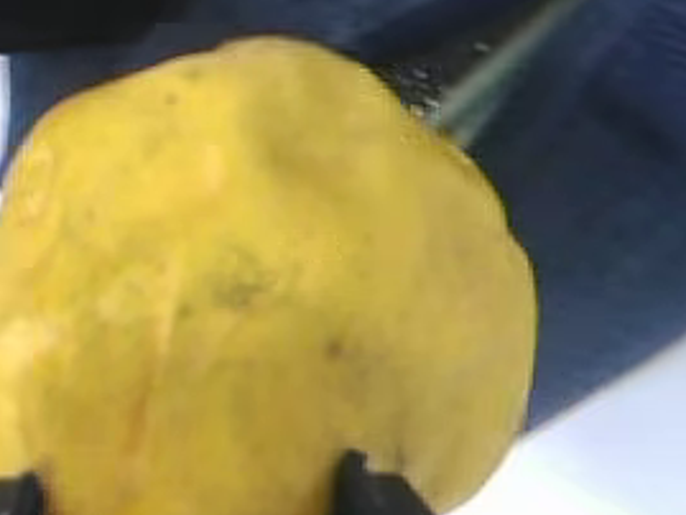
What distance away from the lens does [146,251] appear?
0.389ft

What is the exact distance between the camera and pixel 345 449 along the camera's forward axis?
119 mm

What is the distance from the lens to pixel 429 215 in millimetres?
134

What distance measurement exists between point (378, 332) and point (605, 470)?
244mm

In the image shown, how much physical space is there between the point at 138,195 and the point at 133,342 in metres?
0.02

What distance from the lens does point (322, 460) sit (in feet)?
0.38

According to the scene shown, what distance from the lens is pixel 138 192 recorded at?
4.80 inches

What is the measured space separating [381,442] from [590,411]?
242 millimetres

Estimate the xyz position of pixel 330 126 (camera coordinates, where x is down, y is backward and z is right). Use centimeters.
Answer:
(-1.4, -13.3, -0.1)

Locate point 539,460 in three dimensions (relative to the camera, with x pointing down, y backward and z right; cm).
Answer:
(5.7, -36.0, 5.5)

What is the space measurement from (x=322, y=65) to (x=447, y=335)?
33 millimetres

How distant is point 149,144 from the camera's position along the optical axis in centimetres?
12.5

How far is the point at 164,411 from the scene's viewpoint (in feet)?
0.37

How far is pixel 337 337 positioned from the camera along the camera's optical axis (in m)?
0.12

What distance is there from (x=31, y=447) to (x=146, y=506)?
0.01m

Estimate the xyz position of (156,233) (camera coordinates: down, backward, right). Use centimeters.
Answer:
(-0.2, -11.9, -1.8)

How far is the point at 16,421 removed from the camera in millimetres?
115
